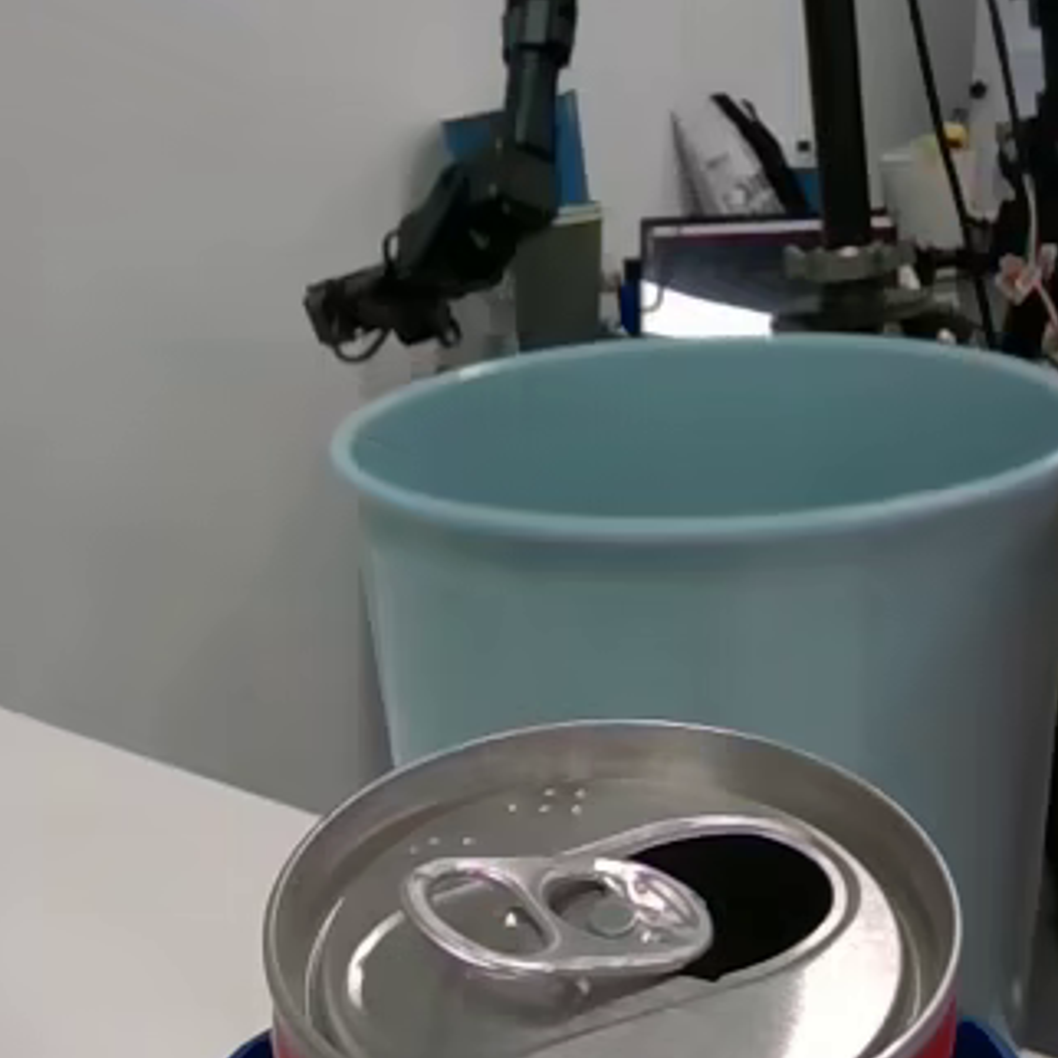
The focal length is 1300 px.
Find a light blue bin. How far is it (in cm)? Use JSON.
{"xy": [898, 570], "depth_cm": 21.7}
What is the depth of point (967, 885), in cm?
25.3
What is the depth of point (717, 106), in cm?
248.4
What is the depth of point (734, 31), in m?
2.554
